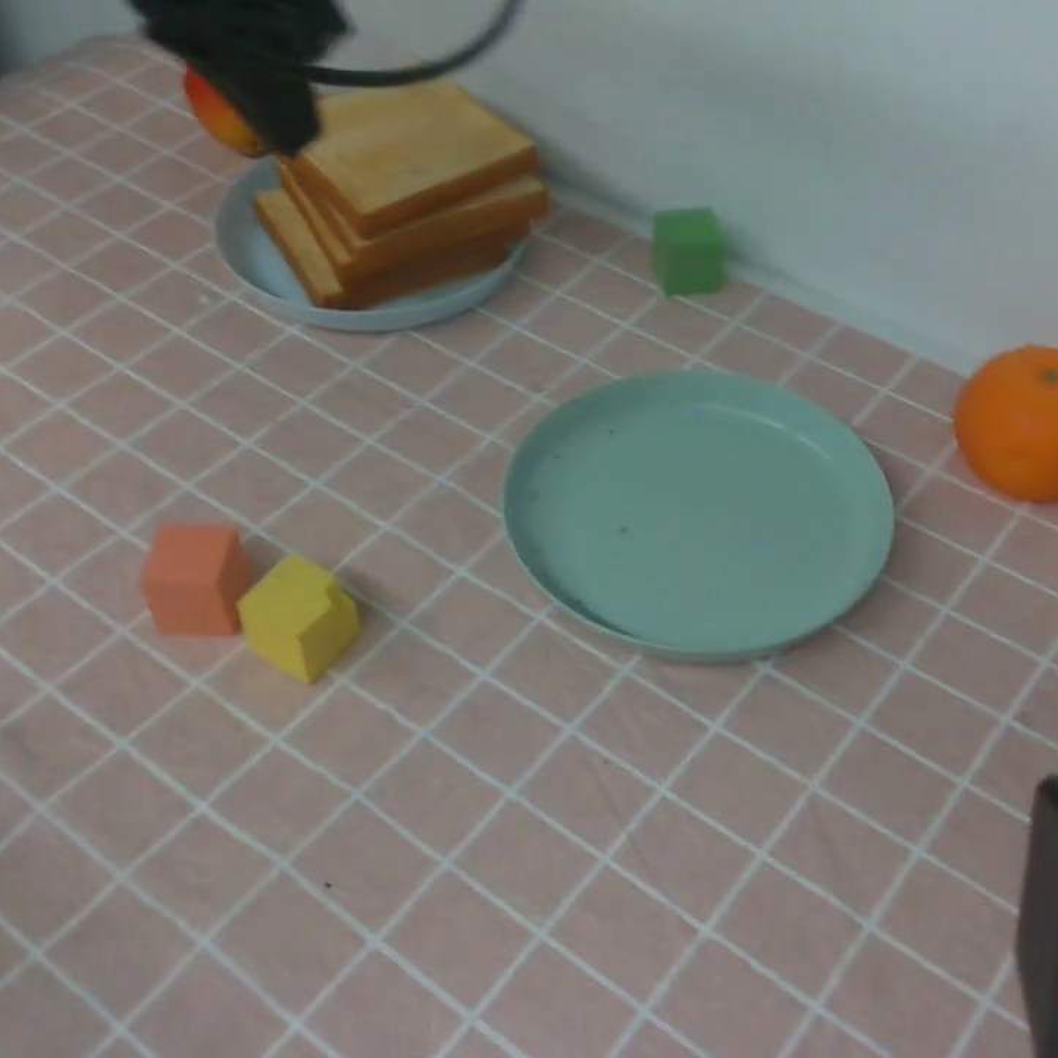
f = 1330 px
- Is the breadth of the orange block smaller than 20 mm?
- no
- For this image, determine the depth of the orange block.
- The camera is 582 mm from the orange block.
